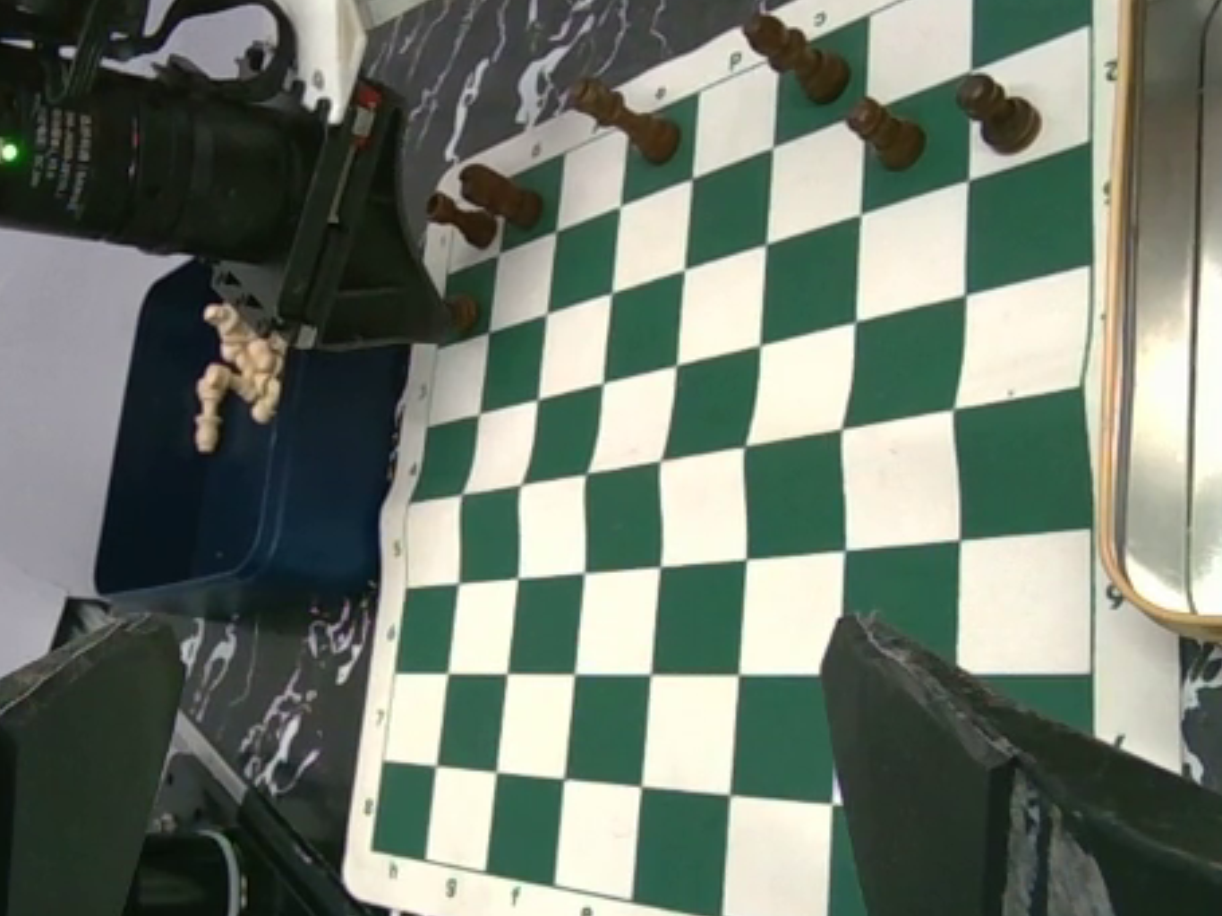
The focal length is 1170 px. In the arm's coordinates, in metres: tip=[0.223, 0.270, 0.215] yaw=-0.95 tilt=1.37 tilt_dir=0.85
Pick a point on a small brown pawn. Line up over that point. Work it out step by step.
Small brown pawn: pixel (1008, 119)
Going straight down, the gripper lands at: (1135, 790)
Offset right in the image ~ 0.008 m (measured in the arm's xy plane; from this camera angle, the point appears left of the landing spot)
Offset up in the image ~ 0.185 m
Image right, in the arm's axes = (cos(yaw), sin(yaw)) = (cos(-0.95), sin(-0.95)) = (0.582, -0.813)
Image up, in the arm's axes = (-sin(yaw), cos(yaw)) = (0.813, 0.582)
Move = offset right * image right + offset up * image up = 0.008 * (0.582, -0.813) + 0.185 * (0.813, 0.582) = (0.155, 0.101) m
Goal = tip + move = (0.223, 0.270) + (0.155, 0.101) = (0.378, 0.371) m
Distance to move = sqrt(0.155**2 + 0.101**2) = 0.185 m
Lined up before moving (within 0.02 m)? 0.185 >= 0.02, so no
